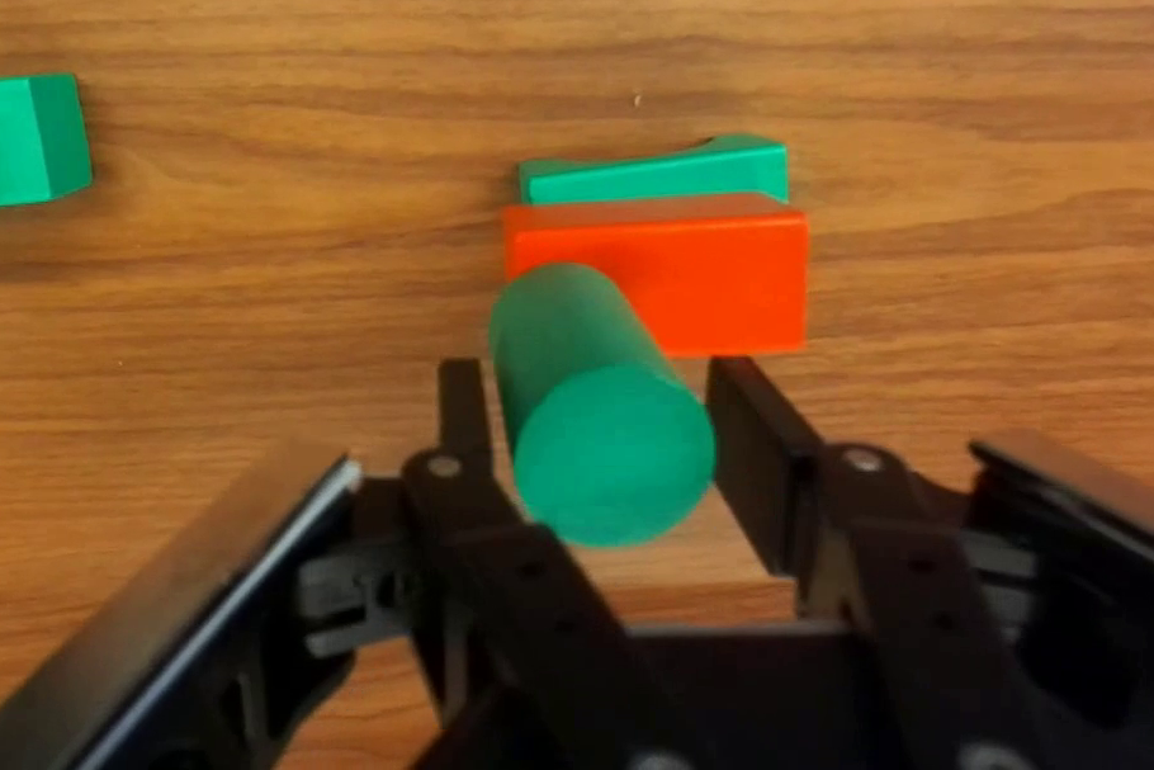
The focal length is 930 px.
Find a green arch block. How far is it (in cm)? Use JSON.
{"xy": [682, 175], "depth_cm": 21.5}
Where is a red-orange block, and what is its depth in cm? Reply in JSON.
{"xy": [720, 287], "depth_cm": 18.9}
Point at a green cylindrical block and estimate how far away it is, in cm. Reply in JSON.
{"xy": [614, 454], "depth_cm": 14.3}
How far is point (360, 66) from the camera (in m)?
0.24
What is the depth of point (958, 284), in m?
0.25
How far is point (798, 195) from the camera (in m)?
0.24
